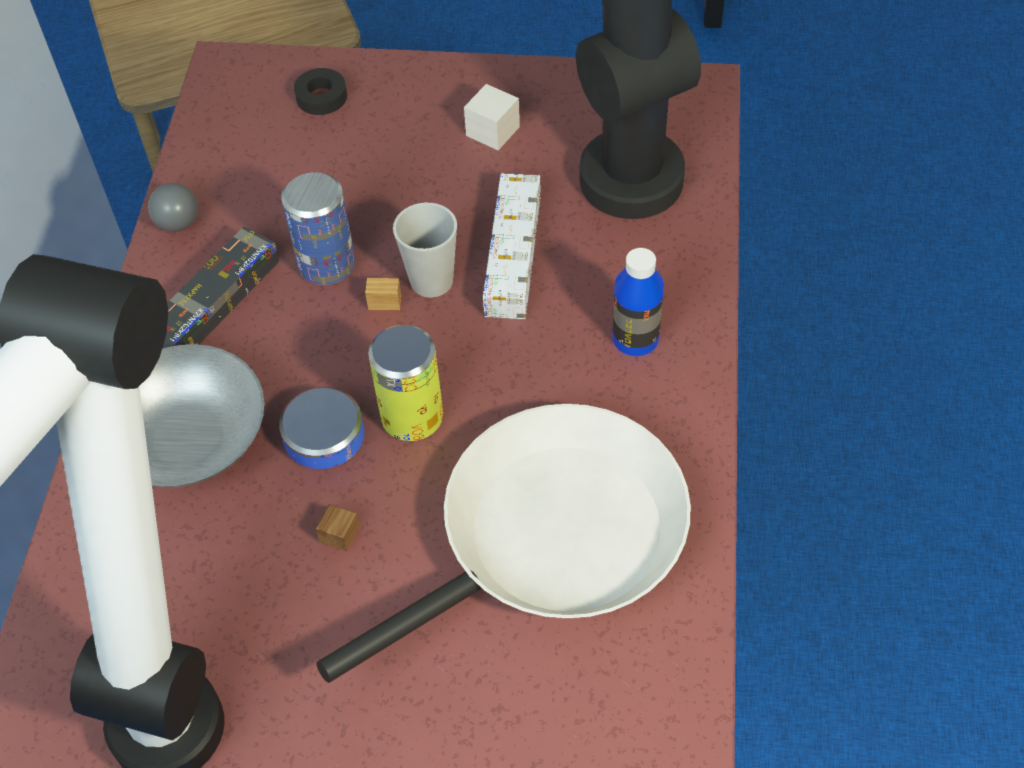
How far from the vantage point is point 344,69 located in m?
1.802

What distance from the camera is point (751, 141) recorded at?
9.702ft

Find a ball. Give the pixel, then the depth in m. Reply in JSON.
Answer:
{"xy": [173, 207], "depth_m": 1.608}

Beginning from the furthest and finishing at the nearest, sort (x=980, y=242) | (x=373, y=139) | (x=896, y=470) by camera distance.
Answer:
(x=980, y=242)
(x=896, y=470)
(x=373, y=139)

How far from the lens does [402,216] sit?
5.033 ft

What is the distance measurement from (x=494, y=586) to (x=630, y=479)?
18.8 cm

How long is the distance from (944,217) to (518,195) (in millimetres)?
1484

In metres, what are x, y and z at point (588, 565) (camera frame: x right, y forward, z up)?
(0.075, 1.378, -0.178)

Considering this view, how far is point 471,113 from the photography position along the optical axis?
168.8cm

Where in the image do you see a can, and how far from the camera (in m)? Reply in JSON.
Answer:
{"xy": [406, 382], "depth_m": 1.381}

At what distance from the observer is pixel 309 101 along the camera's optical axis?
5.718 ft

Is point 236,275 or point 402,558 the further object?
point 236,275

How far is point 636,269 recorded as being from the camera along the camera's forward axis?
1.425 m

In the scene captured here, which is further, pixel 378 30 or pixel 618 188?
pixel 378 30

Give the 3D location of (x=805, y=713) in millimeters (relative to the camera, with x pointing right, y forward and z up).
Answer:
(466, 2233, -523)

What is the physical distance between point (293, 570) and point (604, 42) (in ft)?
2.077

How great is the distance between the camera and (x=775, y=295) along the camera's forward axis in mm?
2719

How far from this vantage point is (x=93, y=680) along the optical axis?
1175 mm

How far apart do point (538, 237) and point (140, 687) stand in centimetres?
71.1
